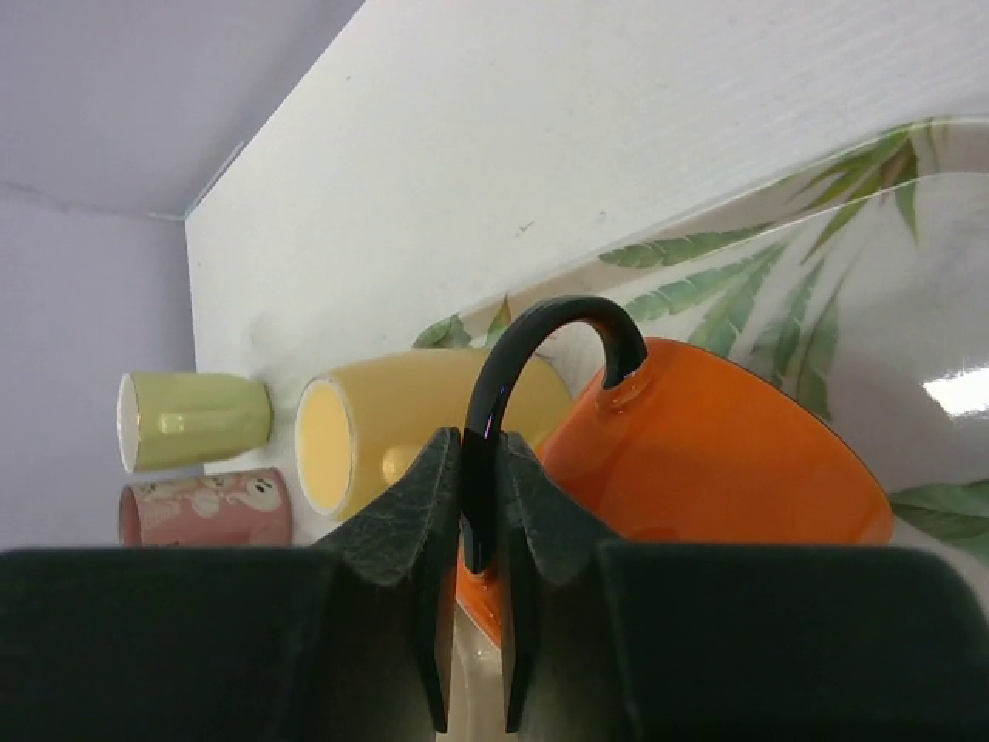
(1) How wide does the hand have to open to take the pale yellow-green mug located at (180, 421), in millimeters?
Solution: 75 millimeters
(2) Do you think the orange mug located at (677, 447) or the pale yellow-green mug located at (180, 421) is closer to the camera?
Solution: the orange mug
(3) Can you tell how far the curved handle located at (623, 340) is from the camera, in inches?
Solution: 5.8 inches
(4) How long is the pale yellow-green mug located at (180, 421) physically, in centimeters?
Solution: 13.0 centimeters
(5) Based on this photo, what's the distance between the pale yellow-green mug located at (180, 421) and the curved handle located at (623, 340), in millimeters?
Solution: 436 millimeters
